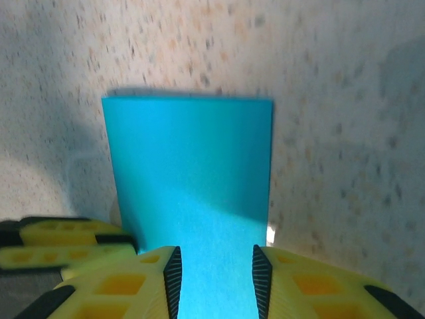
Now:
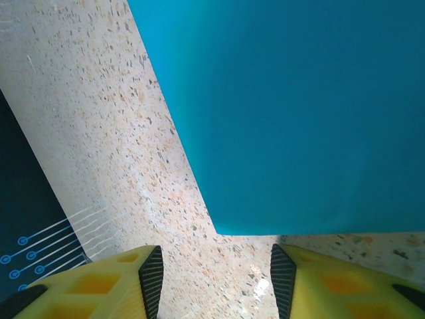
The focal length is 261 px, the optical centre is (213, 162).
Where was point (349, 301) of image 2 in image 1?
on the gripper
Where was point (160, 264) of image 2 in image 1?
on the gripper
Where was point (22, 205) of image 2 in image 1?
out of view
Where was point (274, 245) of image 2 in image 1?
on the gripper
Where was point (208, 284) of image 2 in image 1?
out of view
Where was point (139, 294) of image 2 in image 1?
on the gripper
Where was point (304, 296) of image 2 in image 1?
on the gripper
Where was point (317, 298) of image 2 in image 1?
on the gripper
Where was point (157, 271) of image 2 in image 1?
on the gripper
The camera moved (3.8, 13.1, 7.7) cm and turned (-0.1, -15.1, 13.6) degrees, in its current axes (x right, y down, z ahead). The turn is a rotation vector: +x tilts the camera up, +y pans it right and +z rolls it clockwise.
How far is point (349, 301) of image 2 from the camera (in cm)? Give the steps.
Same point in image 1: it moves with the camera, so can't triangulate
Estimated depth ≈ 5.7 cm
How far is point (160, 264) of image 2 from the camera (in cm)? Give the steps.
Same point in image 1: it moves with the camera, so can't triangulate
Estimated depth ≈ 9.3 cm
